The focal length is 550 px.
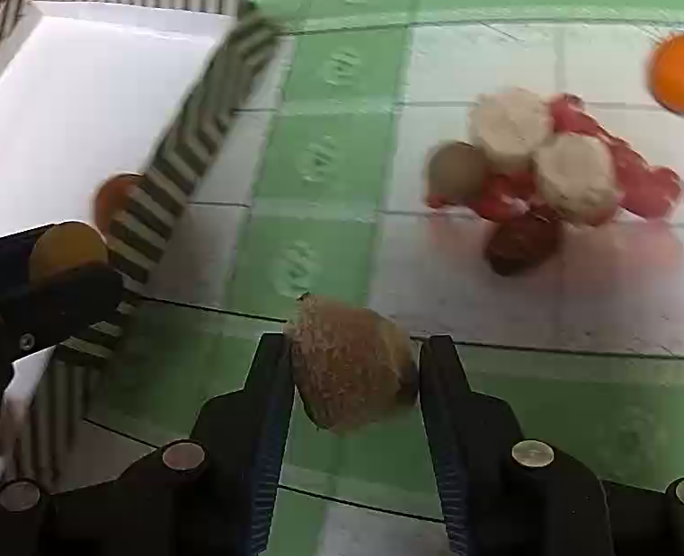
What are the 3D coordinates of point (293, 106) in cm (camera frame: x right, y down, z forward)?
(-2.2, -7.7, 24.1)

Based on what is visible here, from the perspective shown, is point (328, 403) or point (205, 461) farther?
point (328, 403)

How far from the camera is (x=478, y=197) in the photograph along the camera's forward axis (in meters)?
0.196

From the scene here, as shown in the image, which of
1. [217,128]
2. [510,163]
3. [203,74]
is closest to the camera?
[510,163]

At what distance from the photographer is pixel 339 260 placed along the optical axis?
0.209 metres

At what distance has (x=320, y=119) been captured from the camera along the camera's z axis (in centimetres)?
23.3

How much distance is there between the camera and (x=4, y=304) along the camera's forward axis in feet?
0.415

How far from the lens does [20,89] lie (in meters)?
0.313

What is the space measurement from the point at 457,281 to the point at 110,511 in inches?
5.71

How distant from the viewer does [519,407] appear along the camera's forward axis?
0.171 meters

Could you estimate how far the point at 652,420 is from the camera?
0.154 metres

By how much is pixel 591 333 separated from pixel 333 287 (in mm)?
94

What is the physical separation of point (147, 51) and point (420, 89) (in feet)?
0.544

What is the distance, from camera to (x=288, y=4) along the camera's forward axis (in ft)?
0.871

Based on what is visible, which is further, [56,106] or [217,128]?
[56,106]

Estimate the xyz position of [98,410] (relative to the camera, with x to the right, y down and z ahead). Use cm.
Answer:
(-10.7, 6.1, 22.4)

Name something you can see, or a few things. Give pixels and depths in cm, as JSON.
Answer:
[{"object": "rough brown kiwi-like fruit", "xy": [351, 373], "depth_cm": 11.5}]

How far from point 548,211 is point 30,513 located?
6.58 inches
